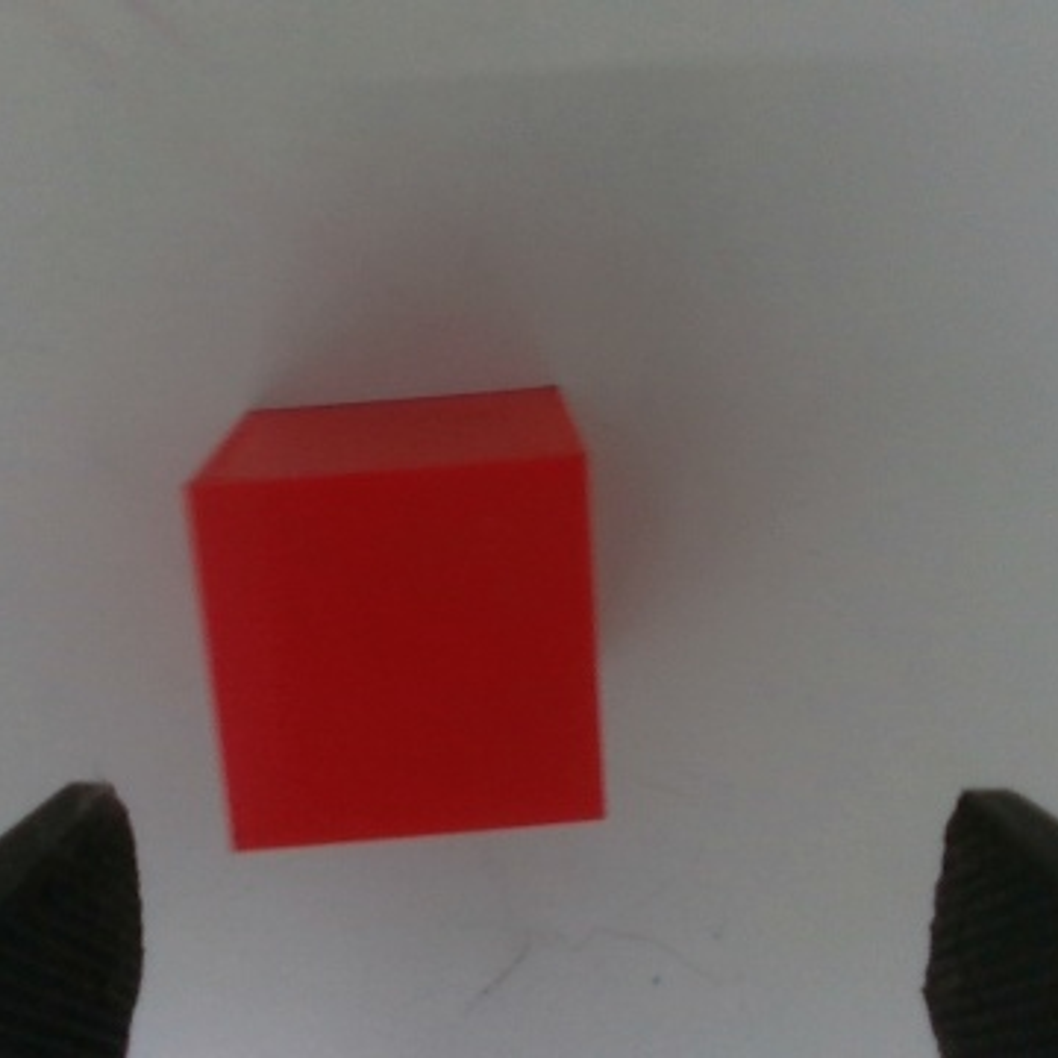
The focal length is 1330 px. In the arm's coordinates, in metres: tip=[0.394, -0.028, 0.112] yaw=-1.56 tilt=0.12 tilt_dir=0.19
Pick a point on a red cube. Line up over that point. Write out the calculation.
Red cube: pixel (398, 621)
Where the gripper would land: (527, 695)
Offset right in the picture ≈ -0.016 m
Offset up in the picture ≈ 0.010 m
Picture right, in the arm's axes = (cos(yaw), sin(yaw)) = (cos(-1.56), sin(-1.56)) = (0.011, -1.000)
Picture up, in the arm's axes = (-sin(yaw), cos(yaw)) = (1.000, 0.011)
Move = offset right · picture right + offset up · picture up = -0.016 · (0.011, -1.000) + 0.010 · (1.000, 0.011) = (0.010, 0.016) m
New position = tip + move = (0.394, -0.028) + (0.010, 0.016) = (0.404, -0.012) m
Distance to move = √(0.010² + 0.016²) = 0.019 m
Already lined up (within 0.02 m)? 0.019 < 0.02, so yes
